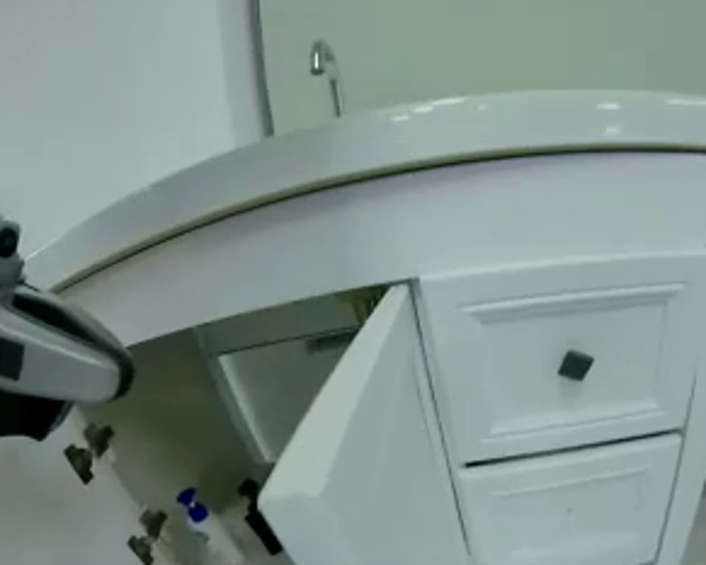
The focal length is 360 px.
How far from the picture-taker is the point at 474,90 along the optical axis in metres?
0.86

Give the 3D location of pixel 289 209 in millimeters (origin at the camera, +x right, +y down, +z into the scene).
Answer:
(-57, -65, 357)

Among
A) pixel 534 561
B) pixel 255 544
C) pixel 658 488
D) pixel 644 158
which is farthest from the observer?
pixel 255 544

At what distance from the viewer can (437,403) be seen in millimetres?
357

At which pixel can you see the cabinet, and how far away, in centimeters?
(268, 379), 82.8 centimeters

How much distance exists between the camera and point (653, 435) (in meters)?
0.31

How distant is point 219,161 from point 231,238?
0.07 meters

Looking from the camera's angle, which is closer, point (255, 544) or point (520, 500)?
point (520, 500)

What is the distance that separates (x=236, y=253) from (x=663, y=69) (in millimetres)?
1062

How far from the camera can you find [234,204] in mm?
357

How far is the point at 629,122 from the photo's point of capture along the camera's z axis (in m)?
0.26

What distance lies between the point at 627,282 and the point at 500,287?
12.0 cm

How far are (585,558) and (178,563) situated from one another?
2.517 feet

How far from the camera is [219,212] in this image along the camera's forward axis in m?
0.37

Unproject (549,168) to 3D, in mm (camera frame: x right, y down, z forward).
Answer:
(158, -107, 291)

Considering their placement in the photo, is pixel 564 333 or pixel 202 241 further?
pixel 202 241

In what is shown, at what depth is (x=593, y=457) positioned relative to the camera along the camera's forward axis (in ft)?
1.07

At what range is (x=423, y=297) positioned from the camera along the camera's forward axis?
0.33 meters

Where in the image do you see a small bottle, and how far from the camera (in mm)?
[192, 510], 560 mm
